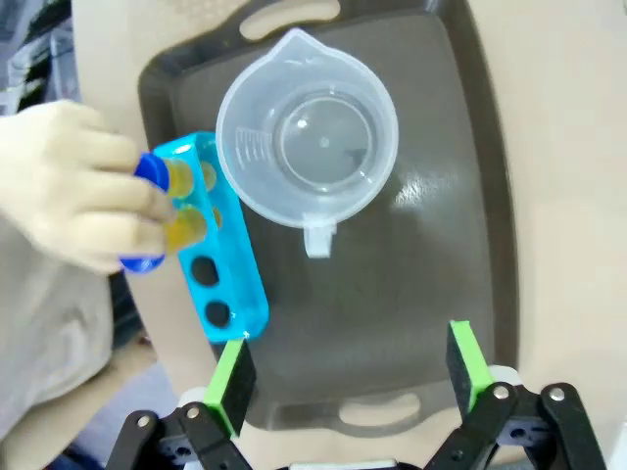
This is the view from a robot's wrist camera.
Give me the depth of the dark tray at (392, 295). 31.2 cm
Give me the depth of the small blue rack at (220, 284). 26.7 cm
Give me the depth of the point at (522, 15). 23.5 cm
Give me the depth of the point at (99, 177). 14.5 cm
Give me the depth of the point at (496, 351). 31.1 cm
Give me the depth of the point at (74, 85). 118.2 cm
